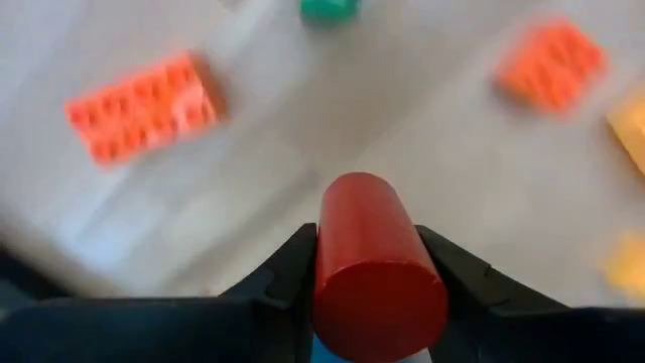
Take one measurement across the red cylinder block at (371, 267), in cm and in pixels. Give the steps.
Real size ≈ 2.5 cm
Edge pixels: (316, 267), (433, 267)
Size in the image = 433 - 316 = 117 px
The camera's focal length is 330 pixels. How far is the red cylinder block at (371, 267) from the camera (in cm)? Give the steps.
Distance = focal length * real size / size in the image = 330 * 2.5 / 117 = 7.1 cm
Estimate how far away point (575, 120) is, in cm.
17.4
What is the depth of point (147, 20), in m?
0.152
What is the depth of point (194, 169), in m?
0.179
